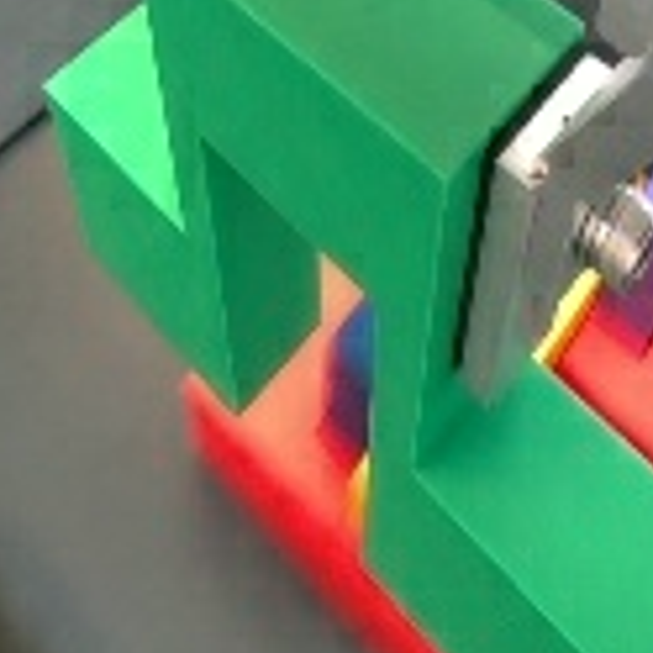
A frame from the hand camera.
Tell me if pixel <86, 123> is nearer to the camera than 10 cm.
no
How far apart, point to point, are pixel <229, 650> and pixel <213, 460>? Reply in plain English.
7.7 cm or so.
Of the two, pixel <423, 392> and pixel <255, 339>, which one is farther back? Reply in plain English.
My answer is pixel <255, 339>.
What is the depth value of pixel <229, 650>? Reply in plain English.
40.2 cm or so.
Give me the depth of pixel <144, 502>. Reply in plain English.
It's roughly 43.6 cm from the lens.
Could you tell me how far apart pixel <255, 339> and pixel <144, 502> really are? Reply in plain English.
Around 26.5 cm.
